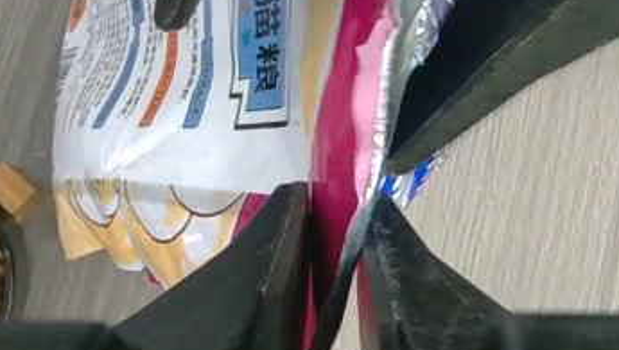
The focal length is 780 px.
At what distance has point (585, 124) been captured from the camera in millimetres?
465

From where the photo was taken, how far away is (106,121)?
0.805 ft

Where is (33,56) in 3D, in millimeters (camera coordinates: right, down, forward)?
(-148, -64, 419)

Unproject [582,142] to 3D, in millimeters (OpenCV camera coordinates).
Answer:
(166, -20, 464)

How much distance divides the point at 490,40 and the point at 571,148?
0.355 meters

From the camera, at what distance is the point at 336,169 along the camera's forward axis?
0.127 m

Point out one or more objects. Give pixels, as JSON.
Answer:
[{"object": "bag", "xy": [192, 33]}]

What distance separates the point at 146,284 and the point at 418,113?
303 millimetres

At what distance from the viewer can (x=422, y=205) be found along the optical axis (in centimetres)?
44.5

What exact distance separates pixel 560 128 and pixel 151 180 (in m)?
0.322

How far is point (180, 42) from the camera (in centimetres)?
22.3

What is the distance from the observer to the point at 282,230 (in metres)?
0.117

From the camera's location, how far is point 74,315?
41.2cm

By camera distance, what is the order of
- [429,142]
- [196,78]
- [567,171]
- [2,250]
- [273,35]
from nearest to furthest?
[429,142], [273,35], [196,78], [2,250], [567,171]

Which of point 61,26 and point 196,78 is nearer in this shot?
point 196,78

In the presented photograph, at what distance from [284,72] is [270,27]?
0.50 inches

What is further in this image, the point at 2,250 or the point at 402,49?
the point at 2,250

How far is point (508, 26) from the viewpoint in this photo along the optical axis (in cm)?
12.6
